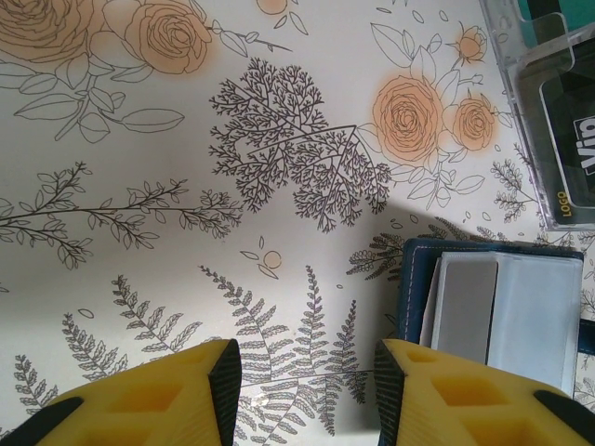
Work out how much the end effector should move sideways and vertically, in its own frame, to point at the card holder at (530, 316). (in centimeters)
Move 11.8 cm to the right and 5.4 cm down.
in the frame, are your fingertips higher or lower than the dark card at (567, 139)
In the frame, the fingertips appear lower than the dark card at (567, 139).
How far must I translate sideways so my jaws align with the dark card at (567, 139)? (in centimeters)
Best guess: 13.9 cm to the right.
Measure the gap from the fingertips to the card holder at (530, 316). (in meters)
That's about 0.152 m.
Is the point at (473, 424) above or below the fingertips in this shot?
In the shot, the point at (473, 424) is below the fingertips.
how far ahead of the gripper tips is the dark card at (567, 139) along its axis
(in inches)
About 4.8 in.
